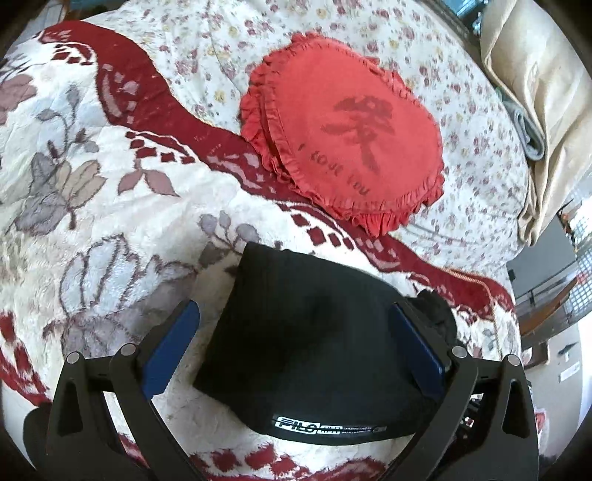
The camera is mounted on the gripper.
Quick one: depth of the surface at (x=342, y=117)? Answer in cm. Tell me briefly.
The surface at (x=342, y=117) sits about 30.5 centimeters away.

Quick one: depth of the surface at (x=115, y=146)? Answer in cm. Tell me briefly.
The surface at (x=115, y=146) sits about 21.3 centimeters away.

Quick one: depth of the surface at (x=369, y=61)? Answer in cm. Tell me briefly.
The surface at (x=369, y=61) sits about 30.8 centimeters away.

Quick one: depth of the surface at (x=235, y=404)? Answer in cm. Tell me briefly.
The surface at (x=235, y=404) sits about 14.3 centimeters away.

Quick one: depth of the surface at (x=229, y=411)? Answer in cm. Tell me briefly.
The surface at (x=229, y=411) sits about 14.3 centimeters away.

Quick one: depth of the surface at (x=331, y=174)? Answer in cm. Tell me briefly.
The surface at (x=331, y=174) sits about 33.6 centimeters away.

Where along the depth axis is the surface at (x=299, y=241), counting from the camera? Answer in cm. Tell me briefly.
Around 27.9 centimeters.

